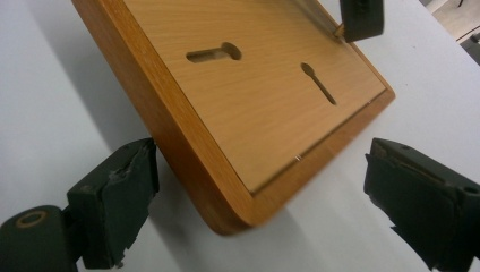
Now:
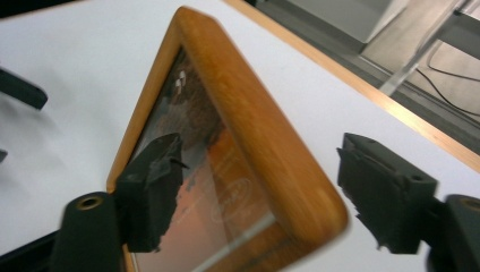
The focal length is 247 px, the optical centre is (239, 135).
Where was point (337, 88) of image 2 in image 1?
[446, 38]
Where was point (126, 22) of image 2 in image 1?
out of view
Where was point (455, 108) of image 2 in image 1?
hidden
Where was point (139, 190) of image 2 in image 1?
on the gripper
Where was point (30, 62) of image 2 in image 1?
out of view
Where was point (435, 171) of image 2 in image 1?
out of view
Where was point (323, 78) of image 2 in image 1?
[434, 24]
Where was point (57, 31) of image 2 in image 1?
out of view
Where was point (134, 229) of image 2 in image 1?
on the gripper
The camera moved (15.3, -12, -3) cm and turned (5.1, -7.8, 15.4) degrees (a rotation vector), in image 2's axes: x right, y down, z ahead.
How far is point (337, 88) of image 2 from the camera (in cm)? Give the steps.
Same point in image 1: (446, 38)
Lens distortion: small
Without the rotation = (446, 38) rotated by (-5.1, 7.8, -15.4) degrees = (464, -7)
Shift in x = 464 - 337 = 127 px
Pixels from centre = 464 - 239 = 225 px
Depth = (focal length * move right - pixels from centre * move ahead) / shift = (247 * 15.3 - 225 * (-3)) / 127 = (3779.1 - (-675)) / 127 = 4454.1 / 127 = 35.1 cm
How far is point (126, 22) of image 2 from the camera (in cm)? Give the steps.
Same point in image 1: out of view, so can't triangulate
Estimated depth ≈ 35.7 cm
